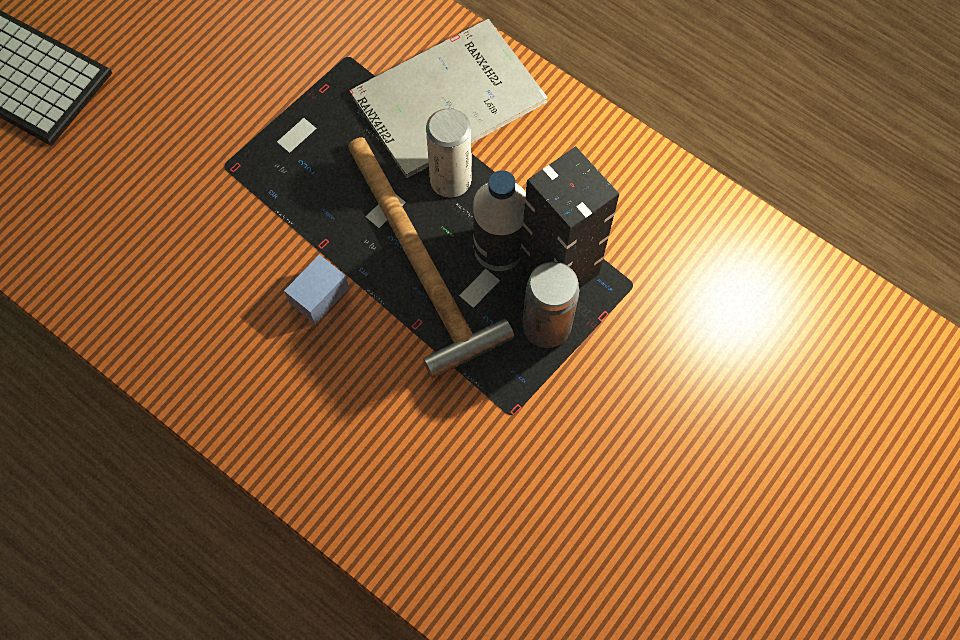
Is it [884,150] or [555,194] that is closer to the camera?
[555,194]

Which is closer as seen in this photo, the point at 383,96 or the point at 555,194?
the point at 555,194

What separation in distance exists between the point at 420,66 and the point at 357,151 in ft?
0.515

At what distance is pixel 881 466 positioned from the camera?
4.267 feet

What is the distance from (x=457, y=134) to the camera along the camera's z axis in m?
1.306

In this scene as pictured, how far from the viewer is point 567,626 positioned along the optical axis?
123.3cm

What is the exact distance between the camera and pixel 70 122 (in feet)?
4.797

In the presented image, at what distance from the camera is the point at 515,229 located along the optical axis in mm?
1290

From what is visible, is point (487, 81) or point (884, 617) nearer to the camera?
point (884, 617)

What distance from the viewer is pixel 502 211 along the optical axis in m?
1.263

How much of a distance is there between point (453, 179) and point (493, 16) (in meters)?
1.031

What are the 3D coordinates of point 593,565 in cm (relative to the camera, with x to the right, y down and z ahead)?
(12.8, 27.7, 125.8)

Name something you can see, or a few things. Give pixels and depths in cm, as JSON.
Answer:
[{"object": "bottle", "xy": [499, 222], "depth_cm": 127.3}, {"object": "block", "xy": [317, 289], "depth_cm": 133.6}]

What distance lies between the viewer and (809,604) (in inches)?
48.93

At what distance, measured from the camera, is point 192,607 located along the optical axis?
1.864 m

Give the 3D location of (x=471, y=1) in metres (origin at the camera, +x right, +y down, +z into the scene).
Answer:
(-0.018, -0.661, 2.315)

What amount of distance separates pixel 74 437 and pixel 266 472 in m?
0.822

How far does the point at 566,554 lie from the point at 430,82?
0.638m
